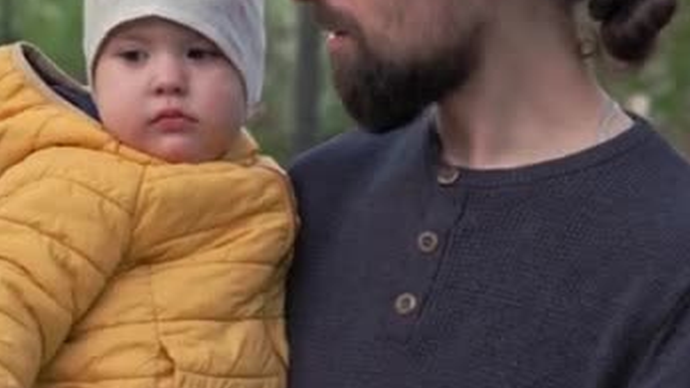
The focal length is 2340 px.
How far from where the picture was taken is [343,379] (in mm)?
2617

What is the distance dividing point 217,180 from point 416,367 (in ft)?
1.25

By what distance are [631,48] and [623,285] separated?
0.36 meters

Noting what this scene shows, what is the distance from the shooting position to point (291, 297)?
2.79 m

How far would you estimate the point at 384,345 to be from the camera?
8.49 ft

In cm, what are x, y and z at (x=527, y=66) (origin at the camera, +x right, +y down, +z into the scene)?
(20, -14, 259)

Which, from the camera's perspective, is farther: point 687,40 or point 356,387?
point 687,40

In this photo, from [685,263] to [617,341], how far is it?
10 cm

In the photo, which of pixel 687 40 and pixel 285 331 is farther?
pixel 687 40

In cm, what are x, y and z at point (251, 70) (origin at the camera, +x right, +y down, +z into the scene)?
(-11, -15, 287)

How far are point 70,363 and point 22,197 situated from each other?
20cm

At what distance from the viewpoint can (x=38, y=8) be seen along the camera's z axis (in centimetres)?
3219

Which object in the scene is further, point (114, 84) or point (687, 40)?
point (687, 40)

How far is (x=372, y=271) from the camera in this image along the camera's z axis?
2.67 m

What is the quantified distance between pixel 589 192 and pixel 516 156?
0.41 feet

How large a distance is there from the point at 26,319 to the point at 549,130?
2.01 feet

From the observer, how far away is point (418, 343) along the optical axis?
2550 millimetres

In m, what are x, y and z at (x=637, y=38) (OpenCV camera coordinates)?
(0.33, -0.17, 2.65)

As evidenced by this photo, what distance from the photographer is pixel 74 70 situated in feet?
82.4

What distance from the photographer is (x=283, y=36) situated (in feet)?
85.6

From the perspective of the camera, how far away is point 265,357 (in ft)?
8.85
